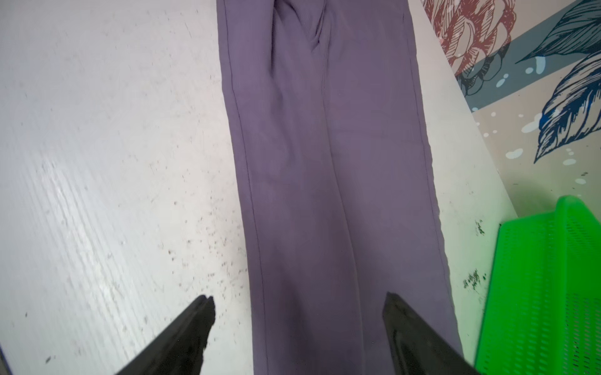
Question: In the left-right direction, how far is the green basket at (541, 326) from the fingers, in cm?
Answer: right 31.9

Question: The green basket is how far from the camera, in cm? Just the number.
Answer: 27.6

